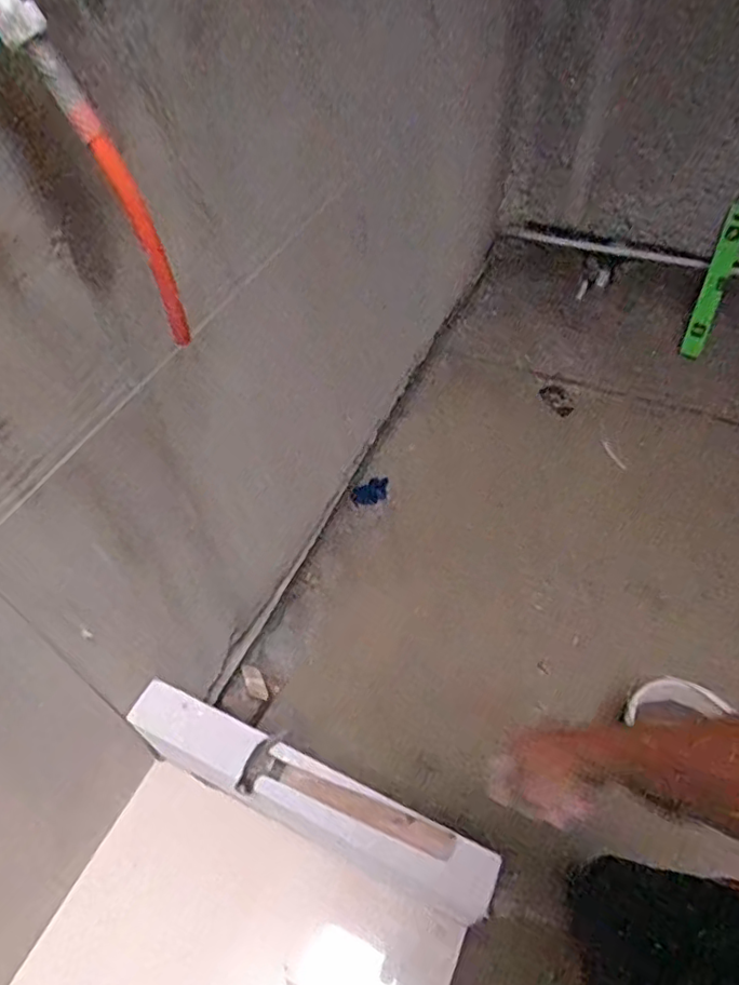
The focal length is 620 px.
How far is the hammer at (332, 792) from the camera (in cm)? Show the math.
Opposite edges: (244, 766), (455, 835)
Real size parallel to the image plane ≈ 32.3 cm
Apparent size = √((455 - 244)² + (835 - 766)²) = 222 px
Distance = focal length · real size / apparent size = 620 · 32.3 / 222 = 90.2 cm
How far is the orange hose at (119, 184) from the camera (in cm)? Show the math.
Opposite edges: (37, 37), (190, 335)
Real size parallel to the image plane ≈ 27.4 cm
Apparent size = √((190 - 37)² + (335 - 37)²) = 335 px
Distance = focal length · real size / apparent size = 620 · 27.4 / 335 = 50.7 cm
